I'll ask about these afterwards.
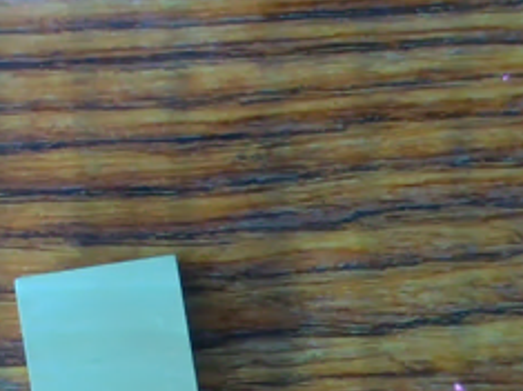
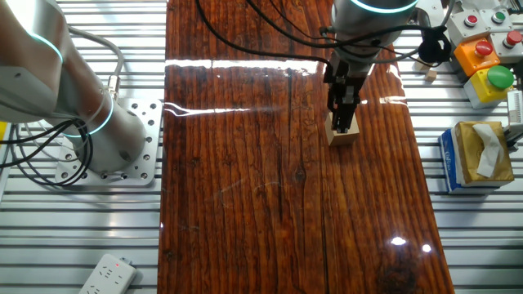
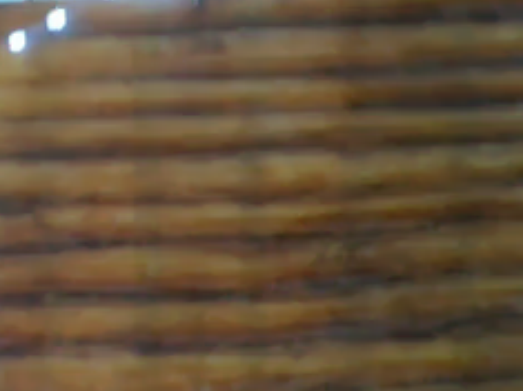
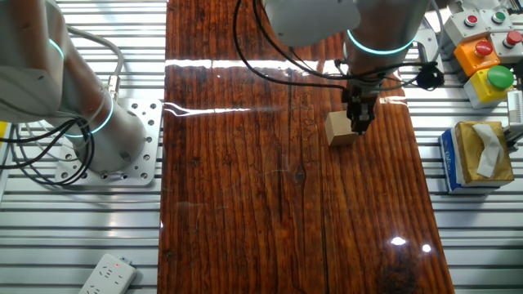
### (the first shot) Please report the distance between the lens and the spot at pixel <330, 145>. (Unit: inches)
16.9

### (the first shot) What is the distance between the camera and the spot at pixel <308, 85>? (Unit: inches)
16.9

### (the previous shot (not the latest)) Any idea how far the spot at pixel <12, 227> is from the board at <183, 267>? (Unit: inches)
2.6

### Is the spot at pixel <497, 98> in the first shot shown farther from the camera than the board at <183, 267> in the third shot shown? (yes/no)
Yes

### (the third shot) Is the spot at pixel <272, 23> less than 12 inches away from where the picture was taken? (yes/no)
No

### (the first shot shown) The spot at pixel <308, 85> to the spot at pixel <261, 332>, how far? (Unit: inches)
4.2

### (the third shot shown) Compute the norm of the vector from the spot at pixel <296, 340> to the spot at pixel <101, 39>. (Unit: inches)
5.4

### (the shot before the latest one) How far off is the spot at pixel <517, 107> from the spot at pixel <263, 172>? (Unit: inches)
3.9

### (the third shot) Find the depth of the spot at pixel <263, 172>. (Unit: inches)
15.1

